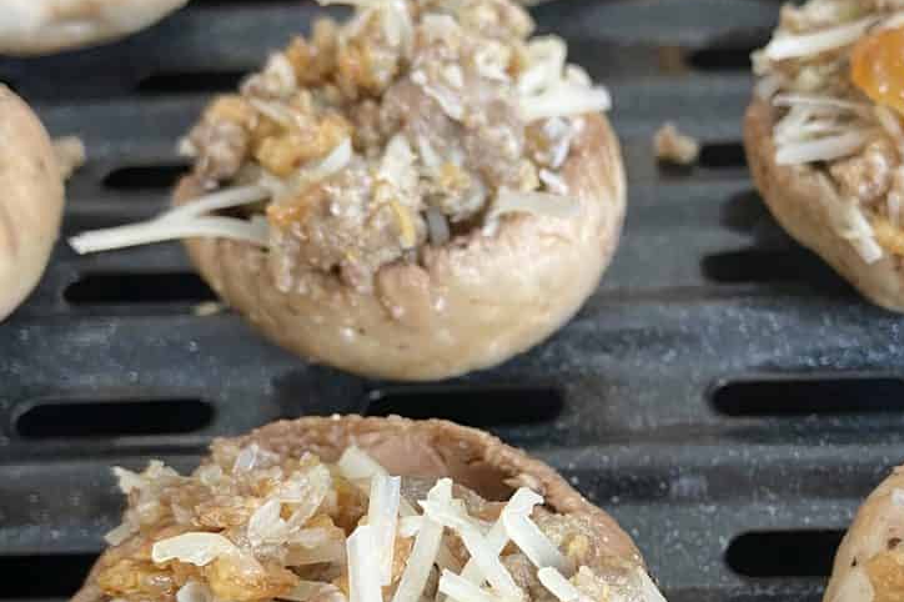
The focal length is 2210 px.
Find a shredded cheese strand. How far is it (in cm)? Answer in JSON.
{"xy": [170, 231], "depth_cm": 22.7}
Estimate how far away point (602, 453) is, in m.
0.226
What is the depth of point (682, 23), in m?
0.276
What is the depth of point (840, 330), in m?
0.239
